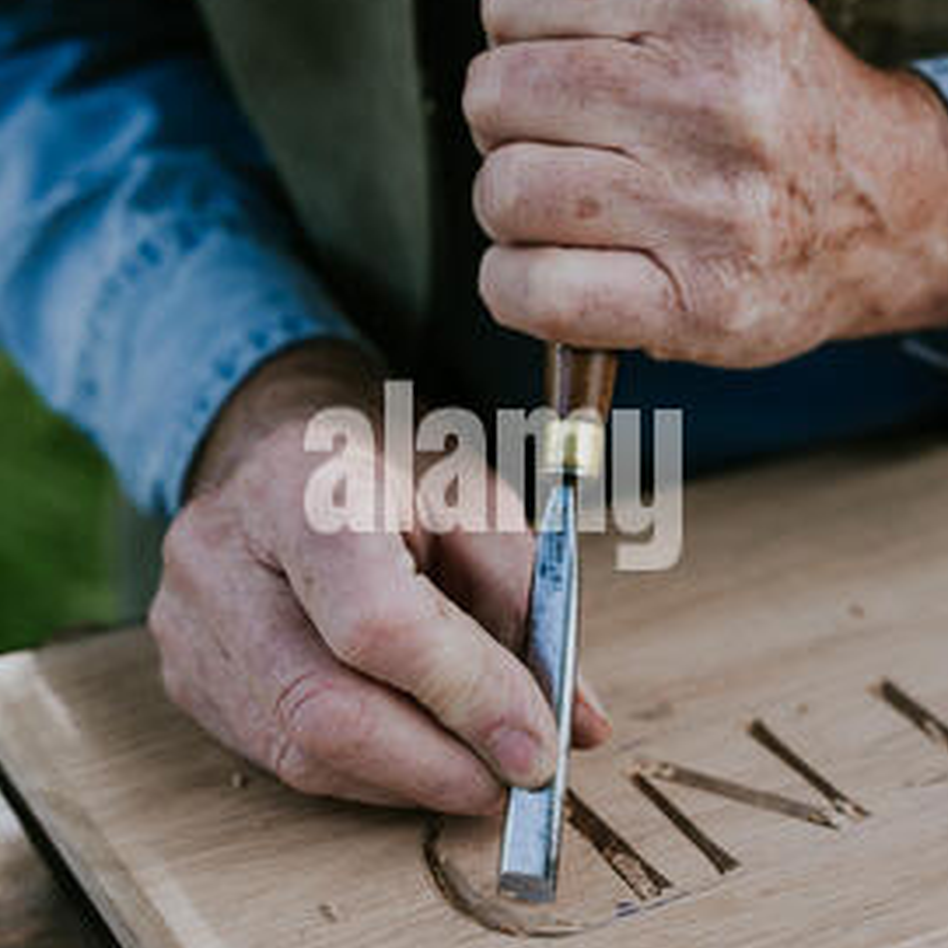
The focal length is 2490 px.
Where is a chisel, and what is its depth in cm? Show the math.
Pixel: (554, 603)
Opposite edges: (526, 897), (582, 351)
Apparent span = √((582 - 526)² + (897 - 351)²) = 549 px
Actual span ≈ 14.5 cm
Depth = focal length · actual span / apparent span = 2490 · 14.5 / 549 = 65.8 cm
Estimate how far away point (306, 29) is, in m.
0.823
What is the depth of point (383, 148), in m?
0.810
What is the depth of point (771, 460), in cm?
87.1
